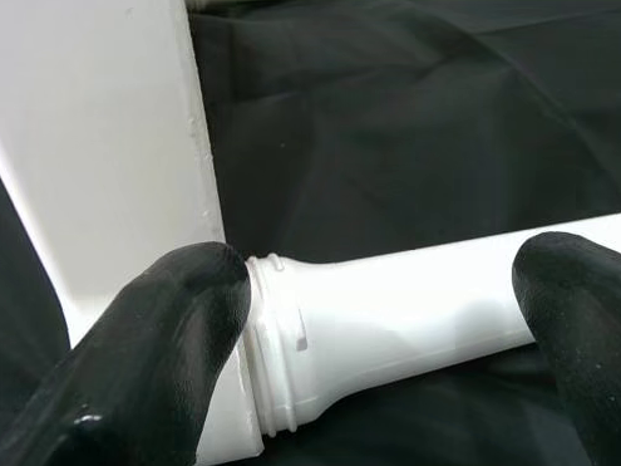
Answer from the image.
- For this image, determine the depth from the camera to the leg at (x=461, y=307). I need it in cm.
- around 13.4 centimetres
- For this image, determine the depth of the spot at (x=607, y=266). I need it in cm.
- around 7.6 centimetres
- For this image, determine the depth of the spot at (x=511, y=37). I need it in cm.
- around 36.8 centimetres
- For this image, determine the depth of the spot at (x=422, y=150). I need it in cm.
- around 24.8 centimetres
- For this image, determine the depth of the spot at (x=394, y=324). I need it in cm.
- around 13.0 centimetres
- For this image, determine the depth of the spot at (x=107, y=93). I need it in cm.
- around 9.2 centimetres
